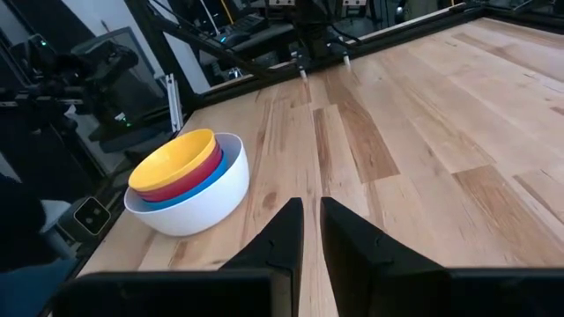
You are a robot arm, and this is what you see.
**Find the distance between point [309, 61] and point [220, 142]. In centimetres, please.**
37.9 cm.

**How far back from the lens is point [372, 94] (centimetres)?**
49.3 cm.

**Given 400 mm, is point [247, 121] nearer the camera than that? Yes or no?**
No.

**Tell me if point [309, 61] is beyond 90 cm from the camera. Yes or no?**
No.

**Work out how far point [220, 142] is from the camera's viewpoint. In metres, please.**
0.413 m.

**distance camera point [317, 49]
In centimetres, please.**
67.3 cm.

